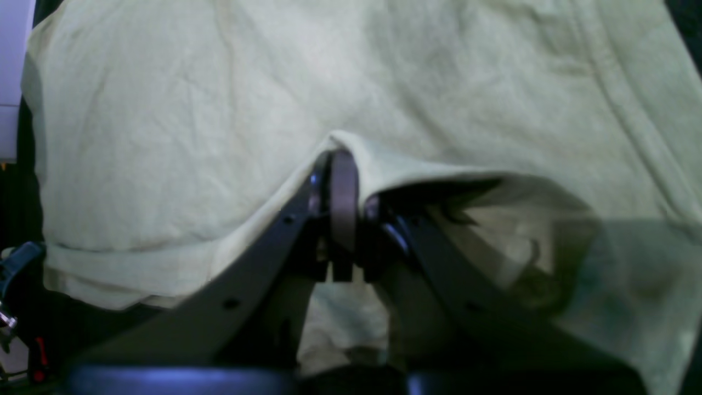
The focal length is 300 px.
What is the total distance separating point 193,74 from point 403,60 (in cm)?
17.1

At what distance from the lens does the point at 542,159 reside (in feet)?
0.371

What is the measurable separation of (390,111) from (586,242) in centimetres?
9.6

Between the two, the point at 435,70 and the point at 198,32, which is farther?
the point at 198,32

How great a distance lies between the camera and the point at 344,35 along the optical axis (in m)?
0.159

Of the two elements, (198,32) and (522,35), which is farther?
(198,32)

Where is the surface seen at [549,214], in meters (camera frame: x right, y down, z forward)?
(0.070, 0.006, 0.106)

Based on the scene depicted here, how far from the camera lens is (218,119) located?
21.2cm

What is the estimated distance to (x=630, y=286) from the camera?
0.334ft

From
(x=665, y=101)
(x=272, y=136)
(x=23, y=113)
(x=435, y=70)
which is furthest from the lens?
(x=23, y=113)

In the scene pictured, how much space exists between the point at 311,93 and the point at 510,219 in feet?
0.399

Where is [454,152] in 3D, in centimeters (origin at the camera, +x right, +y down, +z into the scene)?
(4.6, -2.0, 13.4)

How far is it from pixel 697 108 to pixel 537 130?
0.145 ft

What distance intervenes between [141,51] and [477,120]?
29.6 cm

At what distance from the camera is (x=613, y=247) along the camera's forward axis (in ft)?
0.337

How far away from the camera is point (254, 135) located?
19.2 cm

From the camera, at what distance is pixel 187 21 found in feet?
0.754

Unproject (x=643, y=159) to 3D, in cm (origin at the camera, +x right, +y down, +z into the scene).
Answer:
(9.9, -1.3, 10.1)

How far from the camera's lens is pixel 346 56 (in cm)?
15.8

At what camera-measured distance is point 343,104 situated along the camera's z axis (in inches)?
6.35

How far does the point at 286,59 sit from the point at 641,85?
0.164 meters

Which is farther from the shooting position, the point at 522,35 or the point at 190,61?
the point at 190,61

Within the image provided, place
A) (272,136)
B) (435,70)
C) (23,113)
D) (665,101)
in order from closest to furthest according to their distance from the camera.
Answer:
(665,101), (435,70), (272,136), (23,113)
